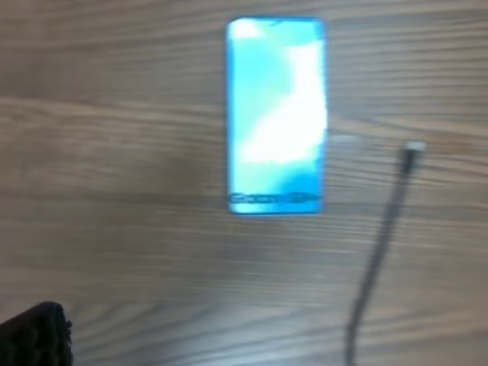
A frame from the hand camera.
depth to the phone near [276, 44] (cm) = 36.9
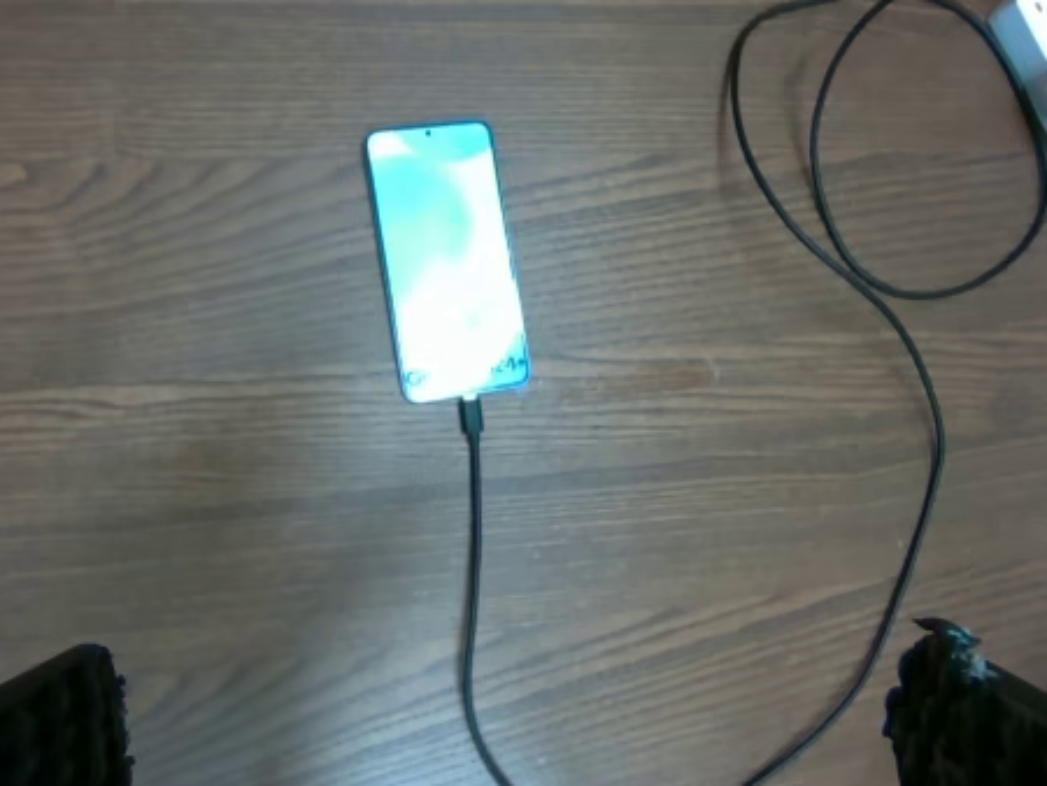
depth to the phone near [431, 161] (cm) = 43.8
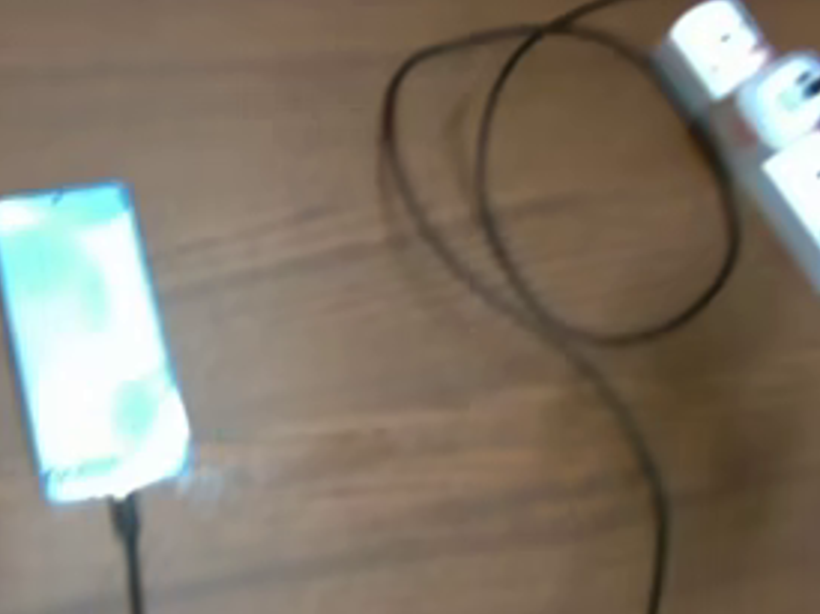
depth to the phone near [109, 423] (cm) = 49.3
